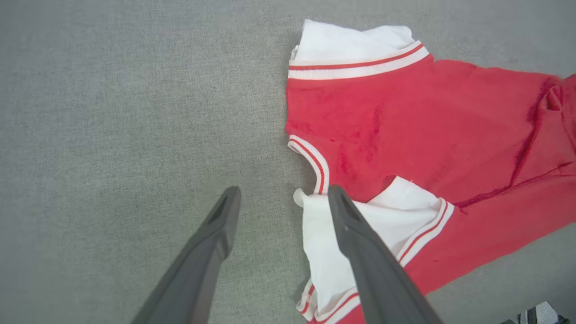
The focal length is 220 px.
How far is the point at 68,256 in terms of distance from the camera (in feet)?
0.542

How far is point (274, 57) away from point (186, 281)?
22.0 centimetres

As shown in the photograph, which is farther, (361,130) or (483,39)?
(483,39)

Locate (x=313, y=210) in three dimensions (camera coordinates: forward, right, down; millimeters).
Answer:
(175, 21, 44)

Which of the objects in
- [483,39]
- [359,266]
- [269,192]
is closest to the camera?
[359,266]

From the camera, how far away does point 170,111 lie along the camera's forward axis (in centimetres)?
20.2

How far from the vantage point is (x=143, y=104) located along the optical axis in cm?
20.0

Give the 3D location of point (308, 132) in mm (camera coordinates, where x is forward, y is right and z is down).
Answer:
(205, 20, -21)

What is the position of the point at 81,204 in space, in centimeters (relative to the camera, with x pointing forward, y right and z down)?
(17.5, -16.9, 4.1)

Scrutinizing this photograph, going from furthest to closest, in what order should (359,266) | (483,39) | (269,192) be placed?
(483,39) → (269,192) → (359,266)

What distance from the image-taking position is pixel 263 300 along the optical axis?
0.186 m

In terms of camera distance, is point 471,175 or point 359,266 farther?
point 471,175

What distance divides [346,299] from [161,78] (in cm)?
25.9

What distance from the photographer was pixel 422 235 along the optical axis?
0.200m

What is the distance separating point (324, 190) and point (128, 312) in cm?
18.1

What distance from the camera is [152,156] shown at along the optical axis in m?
0.190

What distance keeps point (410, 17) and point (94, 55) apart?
369 millimetres

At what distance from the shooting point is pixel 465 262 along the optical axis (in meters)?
0.210

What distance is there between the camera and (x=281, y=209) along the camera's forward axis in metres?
0.197

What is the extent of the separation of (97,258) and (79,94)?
0.483 feet

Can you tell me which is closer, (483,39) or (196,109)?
(196,109)

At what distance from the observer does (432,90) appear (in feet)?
0.788

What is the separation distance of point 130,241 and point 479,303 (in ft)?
1.153
